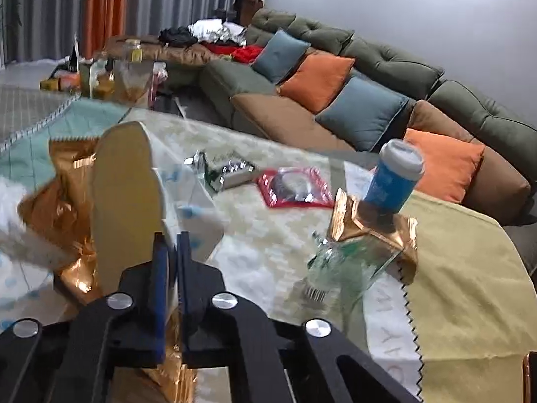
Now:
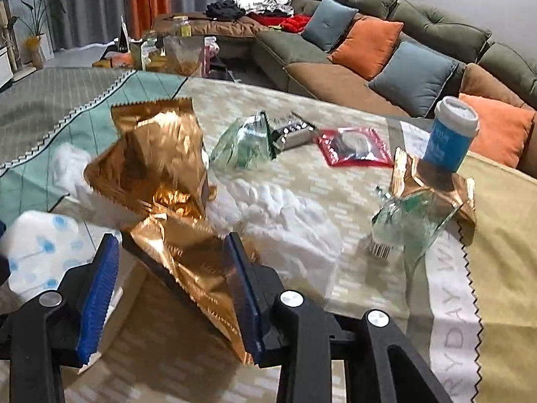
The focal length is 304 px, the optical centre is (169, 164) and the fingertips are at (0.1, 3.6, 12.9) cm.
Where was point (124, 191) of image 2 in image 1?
[57, 230]
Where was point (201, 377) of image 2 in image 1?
out of view
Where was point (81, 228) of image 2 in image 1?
[14, 266]
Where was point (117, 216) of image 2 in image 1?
[50, 255]
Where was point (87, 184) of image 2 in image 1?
[20, 222]
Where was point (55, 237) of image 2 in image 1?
out of view
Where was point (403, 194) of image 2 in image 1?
[342, 237]
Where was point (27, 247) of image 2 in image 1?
out of view
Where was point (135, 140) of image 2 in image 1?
[69, 181]
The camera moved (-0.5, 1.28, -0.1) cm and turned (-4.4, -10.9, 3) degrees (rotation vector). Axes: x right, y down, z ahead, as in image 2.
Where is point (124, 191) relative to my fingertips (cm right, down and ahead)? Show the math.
In image 1: (57, 230)
Lens distortion: too large to triangulate
Depth by eye ≈ 18.0 cm
Right of the camera = (x - centre x) * depth / focal length = (124 - 169) * 18.0 / 304 = -2.7 cm
Down from the camera = (y - centre y) * depth / focal length = (191 - 164) * 18.0 / 304 = 1.6 cm
Offset = (right, down, depth) - fingertips = (-2.7, 1.6, 18.0) - (0.1, 3.6, 12.9) = (-2.8, -2.0, 5.1) cm
Between the fingers? no
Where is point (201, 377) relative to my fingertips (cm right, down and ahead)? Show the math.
In image 1: out of view, so can't triangulate
Depth by eye ≈ 12.8 cm
Right of the camera ≈ 1.7 cm
Down from the camera ≈ 11.0 cm
Offset = (right, down, depth) - fingertips = (1.7, 11.0, 12.8) - (0.1, 3.6, 12.9) = (1.6, 7.4, -0.1) cm
Between the fingers? no
